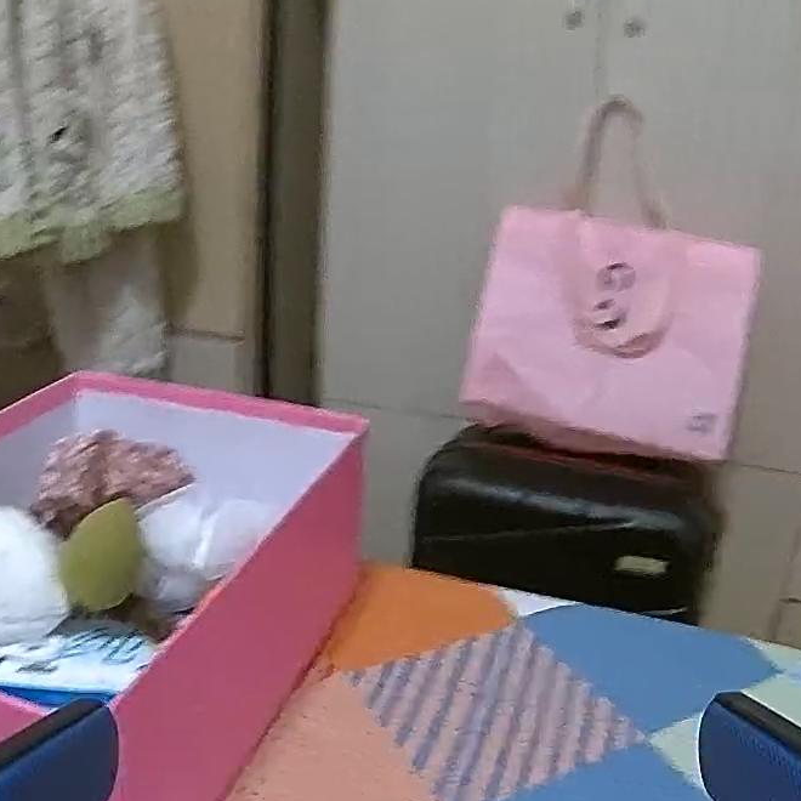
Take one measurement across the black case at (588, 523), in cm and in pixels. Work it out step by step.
Actual size ≈ 34.8 cm
Endpoints: (418, 491), (713, 548)
Size in pixels = √((713 - 418)² + (548 - 491)²) = 300 px
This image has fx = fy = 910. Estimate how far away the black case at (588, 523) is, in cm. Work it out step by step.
Distance from the camera = focal length · actual size / size in pixels = 910 · 34.8 / 300 = 105.6 cm
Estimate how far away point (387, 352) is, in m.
1.223
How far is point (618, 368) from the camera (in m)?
1.009
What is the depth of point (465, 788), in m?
0.408
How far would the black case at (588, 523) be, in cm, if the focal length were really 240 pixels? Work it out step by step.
Distance from the camera = focal length · actual size / size in pixels = 240 · 34.8 / 300 = 27.8 cm
